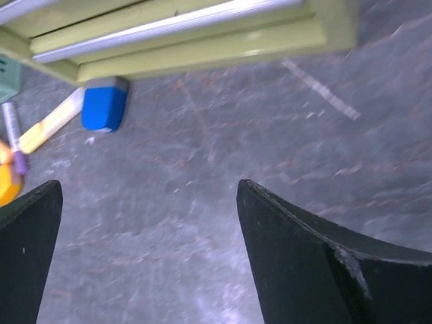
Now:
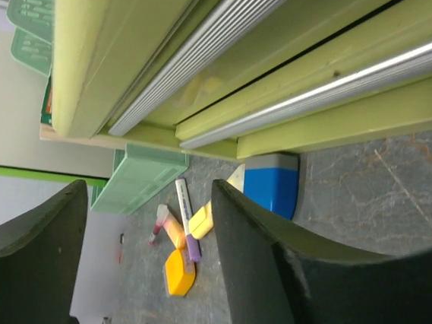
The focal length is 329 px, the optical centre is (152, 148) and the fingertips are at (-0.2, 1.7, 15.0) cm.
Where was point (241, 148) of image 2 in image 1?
[83, 73]
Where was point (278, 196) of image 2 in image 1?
[112, 108]
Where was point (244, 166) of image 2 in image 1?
[82, 88]
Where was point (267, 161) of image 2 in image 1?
[107, 82]
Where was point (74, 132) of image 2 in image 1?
out of view
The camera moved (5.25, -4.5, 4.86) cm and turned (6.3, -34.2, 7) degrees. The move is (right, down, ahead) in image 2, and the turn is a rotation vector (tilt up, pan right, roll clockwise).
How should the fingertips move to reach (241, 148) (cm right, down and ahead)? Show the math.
In image 1: (83, 73)
Lens distortion: small
With the camera's turn undone = (83, 73) rotated by (-6.3, 34.2, -7) degrees = (279, 105)
Parallax in y = 105 - 148 = -43 px
Pixels from centre = 105 - 148 = -43 px
Depth = (focal length × move down - pixels from centre × move ahead) / parallax = (329 × (-4.5) - (-43) × 4.86) / (-43) = (-1480.5 - (-208.98)) / (-43) = -1271.52 / (-43) = 29.6 cm
Right of the camera = (x - centre x) × depth / focal length = (241 - 152) × 29.6 / 329 = 8.0 cm
Down from the camera = (y - centre y) × depth / focal length = (148 - 148) × 29.6 / 329 = 0.0 cm
From the fingertips = (right, down, depth) - fingertips = (8.0, 0.0, 29.6) - (-0.2, 1.7, 15.0) = (8.2, -1.7, 14.6) cm
Between the fingers? no
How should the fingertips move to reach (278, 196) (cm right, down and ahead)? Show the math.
In image 1: (112, 108)
Lens distortion: small
With the camera's turn undone = (112, 108) rotated by (-6.3, 34.2, -7) degrees = (318, 135)
Parallax in y = 135 - 196 = -61 px
Pixels from centre = 135 - 148 = -13 px
Depth = (focal length × move down - pixels from centre × move ahead) / parallax = (329 × (-4.5) - (-13) × 4.86) / (-61) = (-1480.5 - (-63.18)) / (-61) = -1417.32 / (-61) = 23.2 cm
Right of the camera = (x - centre x) × depth / focal length = (278 - 152) × 23.2 / 329 = 8.9 cm
Down from the camera = (y - centre y) × depth / focal length = (196 - 148) × 23.2 / 329 = 3.4 cm
From the fingertips = (right, down, depth) - fingertips = (8.9, 3.4, 23.2) - (-0.2, 1.7, 15.0) = (9.1, 1.7, 8.2) cm
Between the fingers? no
